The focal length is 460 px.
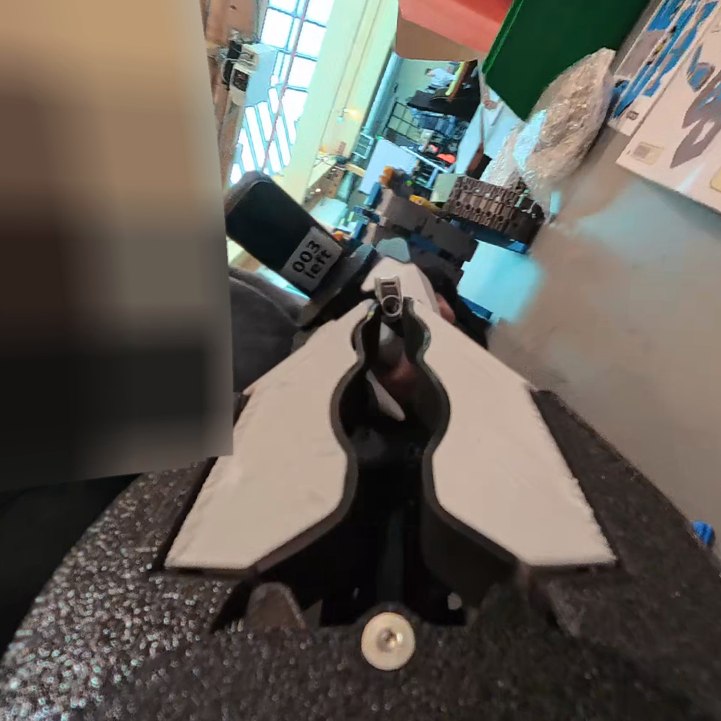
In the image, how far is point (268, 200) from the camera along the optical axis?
28.1 cm

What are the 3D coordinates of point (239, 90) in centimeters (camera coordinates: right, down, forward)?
(-114.0, -263.6, 447.2)

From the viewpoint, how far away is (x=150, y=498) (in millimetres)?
76

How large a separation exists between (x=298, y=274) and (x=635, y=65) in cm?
32.2

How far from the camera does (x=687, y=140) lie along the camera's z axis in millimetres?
215

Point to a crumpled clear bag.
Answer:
[562,124]

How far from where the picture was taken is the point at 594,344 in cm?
23.6

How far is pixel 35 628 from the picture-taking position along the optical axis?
0.200 ft

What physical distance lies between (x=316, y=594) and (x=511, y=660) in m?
0.035

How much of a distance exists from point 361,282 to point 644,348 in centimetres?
15.8

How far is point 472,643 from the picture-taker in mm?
51

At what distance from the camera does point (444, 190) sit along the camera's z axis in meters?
0.477

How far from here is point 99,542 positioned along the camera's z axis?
70 millimetres

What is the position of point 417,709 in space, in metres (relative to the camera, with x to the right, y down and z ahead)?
(0.006, 0.035, 0.047)
